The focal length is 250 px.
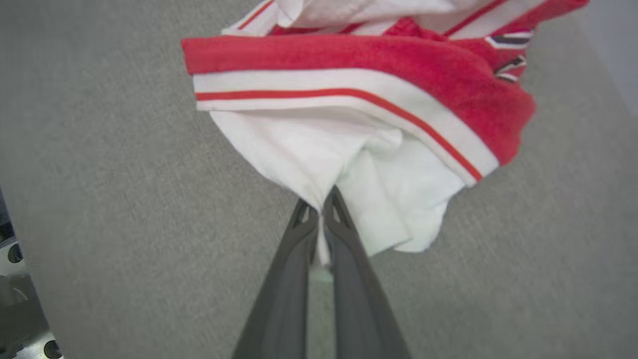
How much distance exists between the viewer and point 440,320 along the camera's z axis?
14.4cm

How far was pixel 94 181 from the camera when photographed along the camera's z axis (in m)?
0.145

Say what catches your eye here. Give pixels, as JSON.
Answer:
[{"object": "white sleeve", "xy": [309, 154]}]

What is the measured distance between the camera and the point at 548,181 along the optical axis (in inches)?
6.60

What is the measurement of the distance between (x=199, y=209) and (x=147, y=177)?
38 mm

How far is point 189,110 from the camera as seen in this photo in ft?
0.486

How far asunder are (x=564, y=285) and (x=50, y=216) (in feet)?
1.120

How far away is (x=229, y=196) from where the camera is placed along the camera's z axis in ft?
0.472

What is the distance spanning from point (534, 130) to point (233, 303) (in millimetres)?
235

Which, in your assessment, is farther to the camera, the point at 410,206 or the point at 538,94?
the point at 538,94

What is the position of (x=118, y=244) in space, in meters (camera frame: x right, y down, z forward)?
(-0.120, 0.040, 0.142)

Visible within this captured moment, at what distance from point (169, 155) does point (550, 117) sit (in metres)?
0.271

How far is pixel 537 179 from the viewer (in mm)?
166

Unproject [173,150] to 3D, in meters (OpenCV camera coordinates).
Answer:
(-0.088, -0.016, 0.146)

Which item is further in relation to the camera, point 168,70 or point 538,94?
point 538,94

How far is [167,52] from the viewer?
0.152m

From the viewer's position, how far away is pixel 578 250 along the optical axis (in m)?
0.164

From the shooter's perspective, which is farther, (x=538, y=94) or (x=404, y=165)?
(x=538, y=94)
